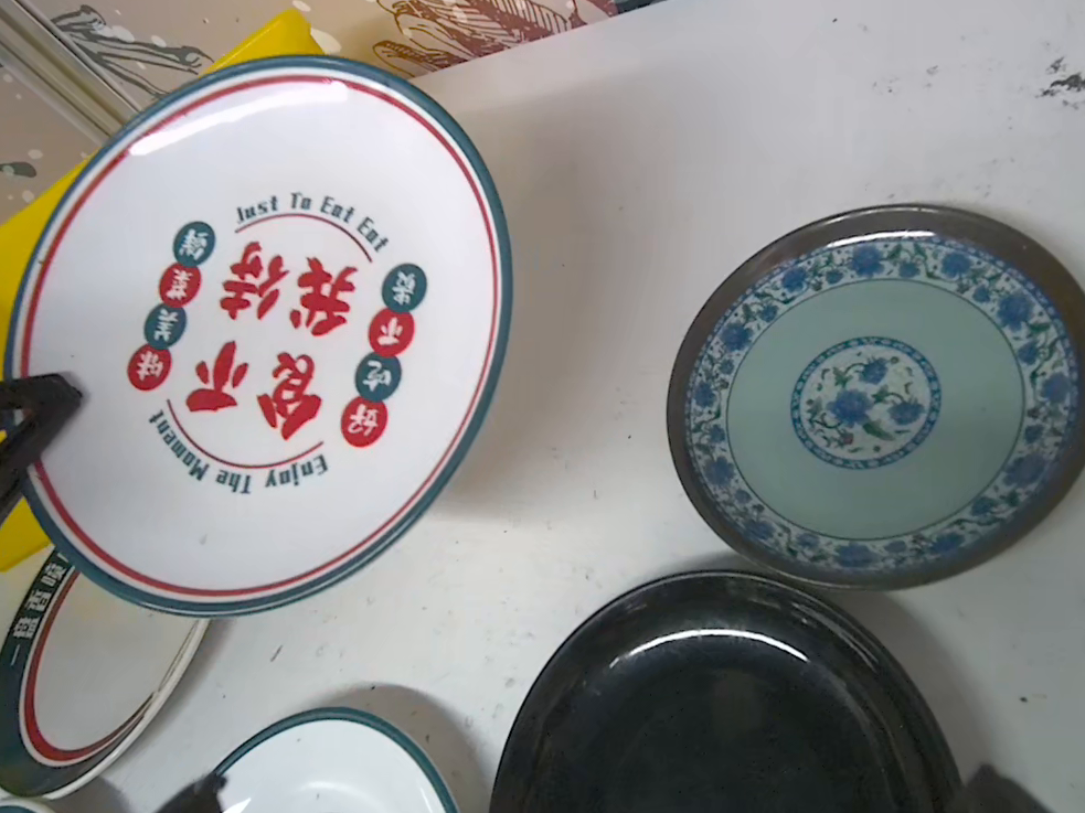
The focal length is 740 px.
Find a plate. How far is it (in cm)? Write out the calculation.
Pixel: (280, 324)
Edge pixels: (248, 70), (268, 607)
Apparent size = sqrt((268 - 248)^2 + (607 - 70)^2) = 537 px
Physical size ≈ 18.8 cm
Depth = focal length * physical size / apparent size = 740 * 18.8 / 537 = 25.9 cm
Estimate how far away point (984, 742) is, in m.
0.217
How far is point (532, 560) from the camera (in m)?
0.321
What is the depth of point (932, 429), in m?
0.265
